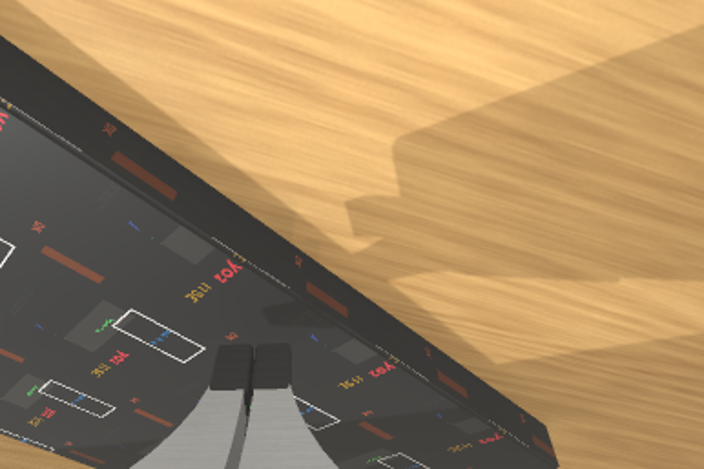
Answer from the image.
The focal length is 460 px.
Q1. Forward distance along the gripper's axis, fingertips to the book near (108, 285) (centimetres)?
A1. 1.1 cm

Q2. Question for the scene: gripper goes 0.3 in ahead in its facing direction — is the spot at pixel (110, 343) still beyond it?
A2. Yes

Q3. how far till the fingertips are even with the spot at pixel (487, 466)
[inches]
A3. 1.1 in

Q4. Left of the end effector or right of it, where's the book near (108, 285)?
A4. Left

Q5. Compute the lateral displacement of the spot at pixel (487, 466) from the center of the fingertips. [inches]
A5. Right by 3.0 in

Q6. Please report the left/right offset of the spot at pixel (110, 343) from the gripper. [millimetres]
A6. Left by 42 mm

